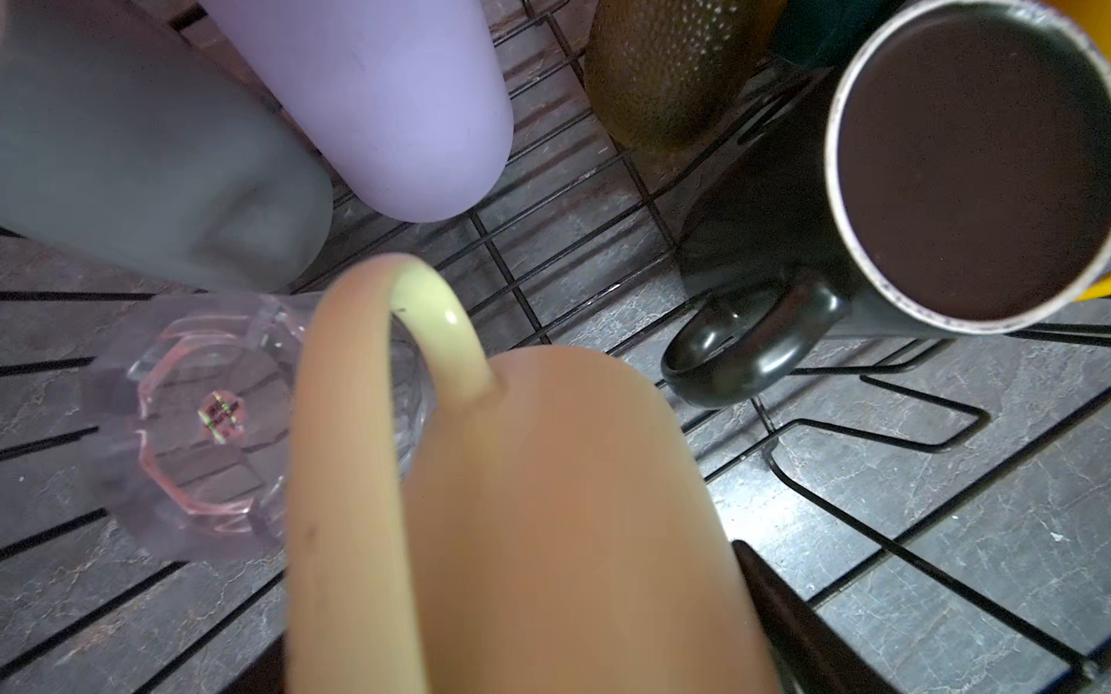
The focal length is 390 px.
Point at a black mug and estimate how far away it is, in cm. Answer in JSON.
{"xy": [773, 254], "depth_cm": 12.1}
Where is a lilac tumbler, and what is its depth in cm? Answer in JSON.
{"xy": [383, 73], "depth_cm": 10.8}
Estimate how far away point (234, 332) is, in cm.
10.1
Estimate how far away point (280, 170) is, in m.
0.152
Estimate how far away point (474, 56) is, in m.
0.130
